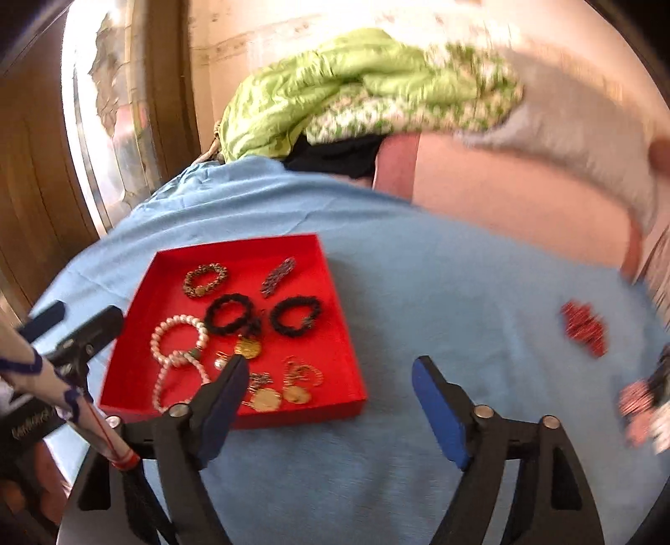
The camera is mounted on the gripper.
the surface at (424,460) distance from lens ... 162 mm.
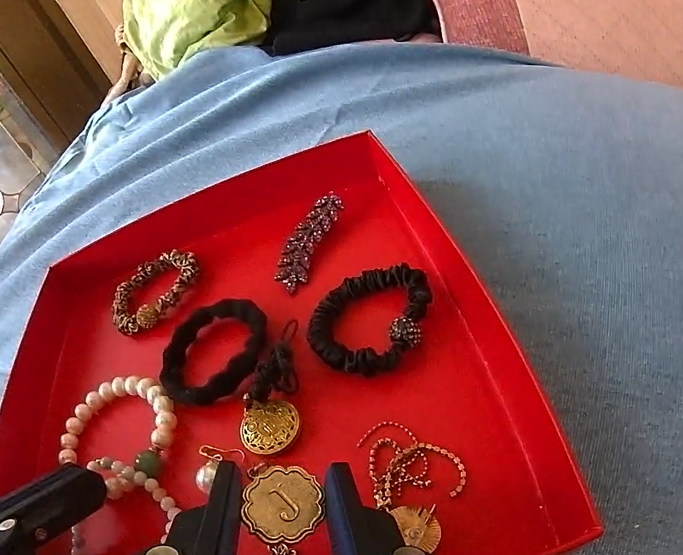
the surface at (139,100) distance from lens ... 539 mm.
